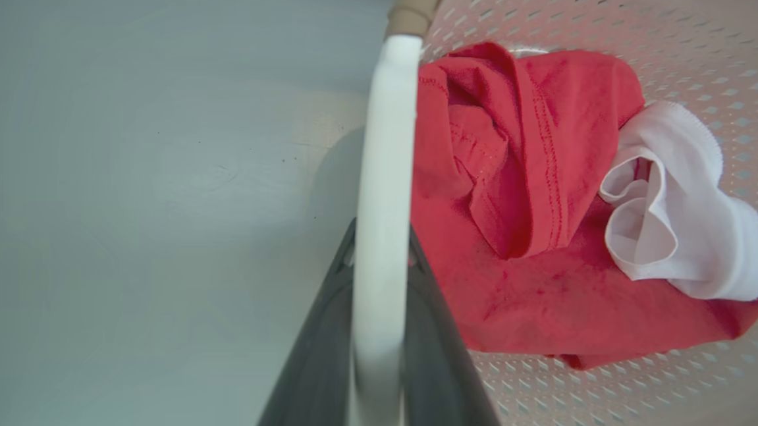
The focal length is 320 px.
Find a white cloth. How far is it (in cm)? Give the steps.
Pixel: (685, 241)
Edge pixels: (623, 127), (722, 299)
Span in pixels = √((722 - 623)² + (299 - 127)²) = 198 px
True span ≈ 10.7 cm
Depth = focal length × true span / span in pixels = 320 × 10.7 / 198 = 17.3 cm
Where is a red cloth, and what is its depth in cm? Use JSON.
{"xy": [547, 279], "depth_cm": 18.5}
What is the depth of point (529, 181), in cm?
14.7
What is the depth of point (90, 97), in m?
0.173
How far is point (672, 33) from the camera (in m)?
0.166
